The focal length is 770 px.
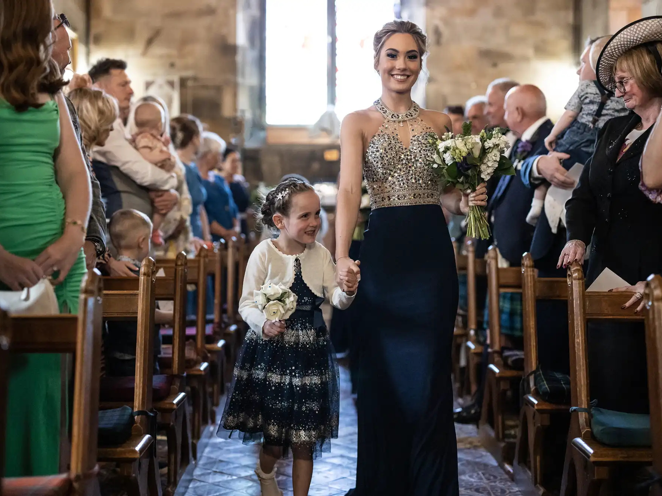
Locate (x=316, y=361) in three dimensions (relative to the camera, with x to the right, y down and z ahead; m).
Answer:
(-0.06, 0.49, 3.33)

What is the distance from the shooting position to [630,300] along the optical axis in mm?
2882

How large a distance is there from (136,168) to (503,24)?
30.4 ft

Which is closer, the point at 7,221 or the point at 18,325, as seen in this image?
the point at 18,325

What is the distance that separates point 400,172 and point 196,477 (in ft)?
6.87

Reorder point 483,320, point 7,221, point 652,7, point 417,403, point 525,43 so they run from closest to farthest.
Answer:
point 7,221, point 417,403, point 483,320, point 652,7, point 525,43

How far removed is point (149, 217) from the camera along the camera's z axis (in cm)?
511

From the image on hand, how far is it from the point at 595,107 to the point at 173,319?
2.57 meters

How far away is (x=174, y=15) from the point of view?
1245cm

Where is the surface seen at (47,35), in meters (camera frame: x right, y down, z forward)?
(-0.90, -0.67, 2.43)

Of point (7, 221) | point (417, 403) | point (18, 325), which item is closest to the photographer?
point (18, 325)

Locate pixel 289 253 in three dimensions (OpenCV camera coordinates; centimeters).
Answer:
(-18, 3, 344)

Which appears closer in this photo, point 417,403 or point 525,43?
point 417,403

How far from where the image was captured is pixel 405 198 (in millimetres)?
3225

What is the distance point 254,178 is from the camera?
12703 millimetres

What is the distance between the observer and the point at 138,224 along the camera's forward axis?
13.5 ft

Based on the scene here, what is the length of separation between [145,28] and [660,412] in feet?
38.3

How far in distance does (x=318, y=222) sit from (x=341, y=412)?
271 cm

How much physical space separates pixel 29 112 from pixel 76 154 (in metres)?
0.22

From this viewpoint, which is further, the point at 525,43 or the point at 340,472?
the point at 525,43

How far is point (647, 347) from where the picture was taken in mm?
2245

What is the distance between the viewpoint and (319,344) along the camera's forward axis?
3.35 m

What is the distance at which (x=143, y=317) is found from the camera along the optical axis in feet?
10.2
